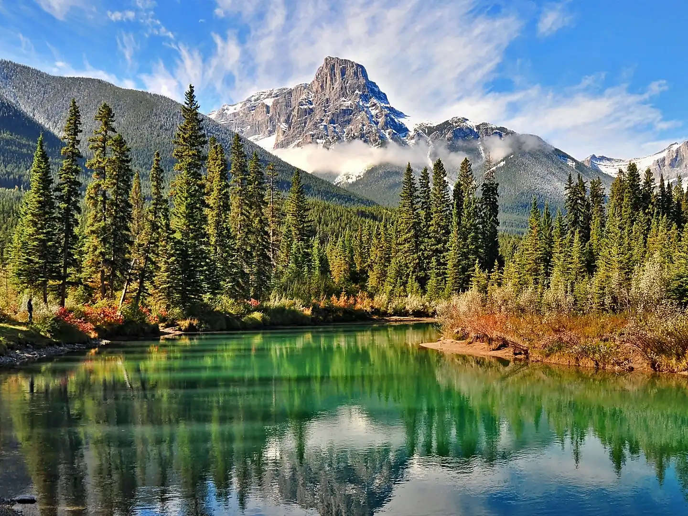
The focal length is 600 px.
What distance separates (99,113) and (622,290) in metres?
46.4

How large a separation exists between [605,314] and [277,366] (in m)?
19.7

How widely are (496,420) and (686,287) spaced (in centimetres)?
3604

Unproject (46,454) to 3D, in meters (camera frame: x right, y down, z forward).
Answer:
(-7.80, 5.14, 16.02)

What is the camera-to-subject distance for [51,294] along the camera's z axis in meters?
52.4

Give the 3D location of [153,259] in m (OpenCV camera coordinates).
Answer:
(-17.71, 0.11, 56.56)

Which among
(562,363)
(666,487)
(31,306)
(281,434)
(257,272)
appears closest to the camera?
(666,487)

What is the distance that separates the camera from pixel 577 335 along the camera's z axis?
33.4m

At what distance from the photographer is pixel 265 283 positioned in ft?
240

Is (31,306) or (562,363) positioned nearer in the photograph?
(562,363)

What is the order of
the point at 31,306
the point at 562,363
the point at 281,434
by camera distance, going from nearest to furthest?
the point at 281,434, the point at 562,363, the point at 31,306

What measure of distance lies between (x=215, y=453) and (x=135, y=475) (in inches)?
101

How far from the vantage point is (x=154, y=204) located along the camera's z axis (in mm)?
55770

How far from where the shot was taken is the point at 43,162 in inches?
1947

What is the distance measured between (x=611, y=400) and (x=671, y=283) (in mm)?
28304

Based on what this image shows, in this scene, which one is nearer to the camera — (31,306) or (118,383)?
(118,383)

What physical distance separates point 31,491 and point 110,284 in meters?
44.1

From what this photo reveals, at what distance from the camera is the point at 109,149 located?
57.8 m

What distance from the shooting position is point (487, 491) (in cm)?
1382

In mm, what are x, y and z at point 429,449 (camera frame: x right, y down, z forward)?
(2508, 5598, 17523)

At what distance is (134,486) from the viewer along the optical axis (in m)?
13.6

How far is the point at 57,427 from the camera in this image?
62.5 feet

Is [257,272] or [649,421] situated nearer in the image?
[649,421]
